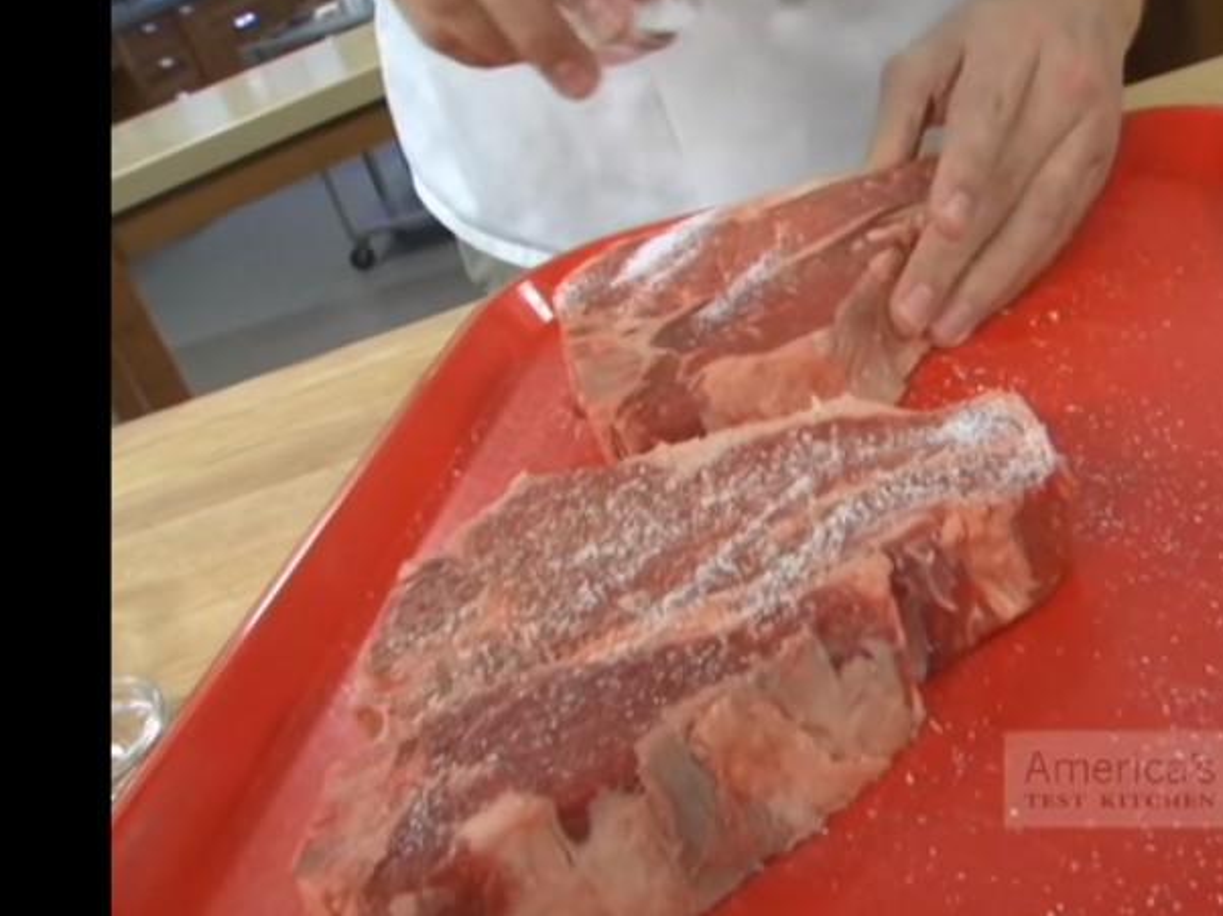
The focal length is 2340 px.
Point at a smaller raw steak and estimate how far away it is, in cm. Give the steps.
Pixel: (746, 313)
Opposite edges: (571, 382), (917, 236)
Size in pixels = sqrt((917 - 571)^2 + (382 - 236)^2) = 376 px
Actual size: about 15.0 cm
Depth = focal length * actual size / size in pixels = 2340 * 15.0 / 376 = 93.4 cm
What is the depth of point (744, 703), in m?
0.769
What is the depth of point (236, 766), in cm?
84.3
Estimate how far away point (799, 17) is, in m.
1.059
